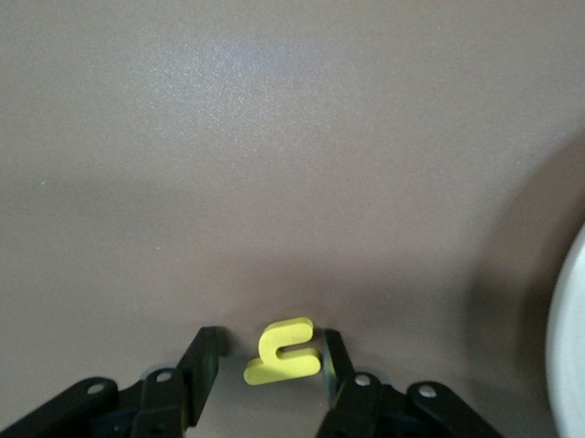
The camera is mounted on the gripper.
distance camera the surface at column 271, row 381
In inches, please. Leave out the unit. 6
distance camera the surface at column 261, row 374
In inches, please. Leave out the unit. 6
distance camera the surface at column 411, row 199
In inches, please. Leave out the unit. 6
